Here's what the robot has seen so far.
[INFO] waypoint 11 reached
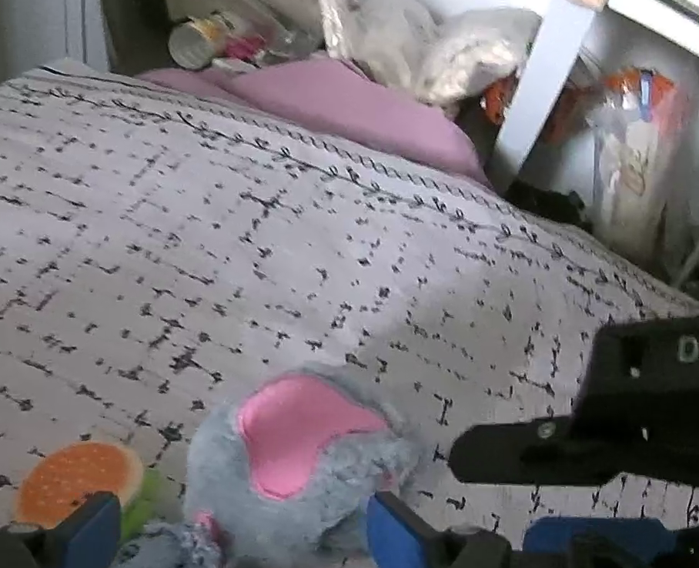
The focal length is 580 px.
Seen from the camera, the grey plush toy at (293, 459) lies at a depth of 0.185 meters.
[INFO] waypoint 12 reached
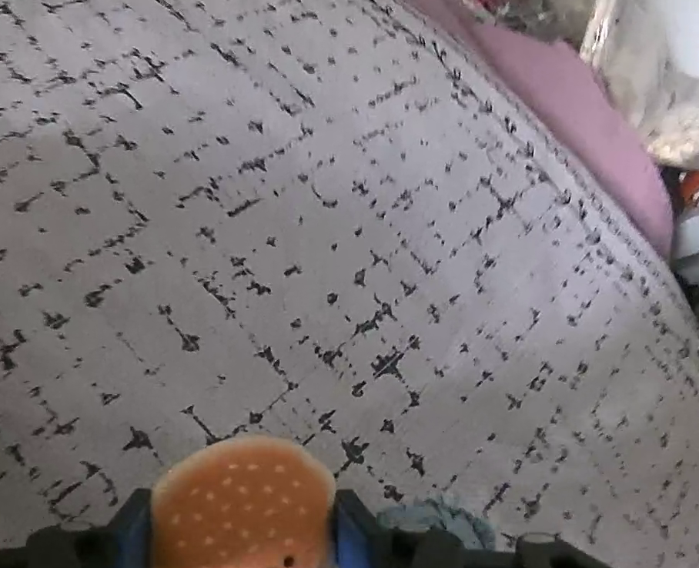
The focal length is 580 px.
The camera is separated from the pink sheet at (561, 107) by 0.481 meters.
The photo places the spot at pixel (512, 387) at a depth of 0.285 meters.
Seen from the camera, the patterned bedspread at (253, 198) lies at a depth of 0.276 meters.
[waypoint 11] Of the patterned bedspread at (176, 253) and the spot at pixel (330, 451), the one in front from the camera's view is the spot at pixel (330, 451).
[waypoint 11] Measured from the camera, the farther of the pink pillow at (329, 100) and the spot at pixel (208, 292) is the pink pillow at (329, 100).
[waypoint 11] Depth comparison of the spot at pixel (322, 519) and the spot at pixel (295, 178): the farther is the spot at pixel (295, 178).
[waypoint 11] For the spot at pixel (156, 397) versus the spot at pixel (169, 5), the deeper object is the spot at pixel (169, 5).
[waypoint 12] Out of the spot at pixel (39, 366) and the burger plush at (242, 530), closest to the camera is the burger plush at (242, 530).
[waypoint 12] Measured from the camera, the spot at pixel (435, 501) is 0.233 meters away.
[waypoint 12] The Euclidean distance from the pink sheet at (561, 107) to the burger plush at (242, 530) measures 0.476 meters.
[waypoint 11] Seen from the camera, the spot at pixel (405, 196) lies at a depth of 0.443 meters.
